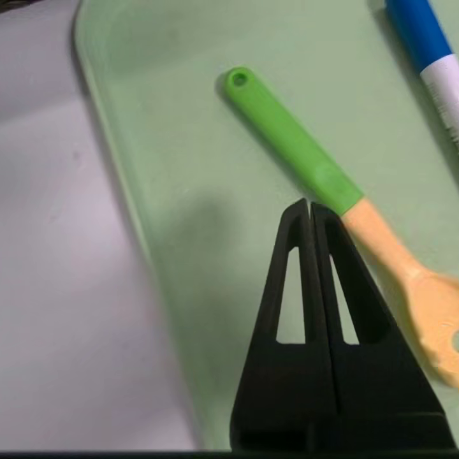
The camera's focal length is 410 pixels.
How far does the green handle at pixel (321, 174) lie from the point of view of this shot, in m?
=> 0.175
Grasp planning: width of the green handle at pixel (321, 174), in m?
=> 0.015
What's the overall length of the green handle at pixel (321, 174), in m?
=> 0.079
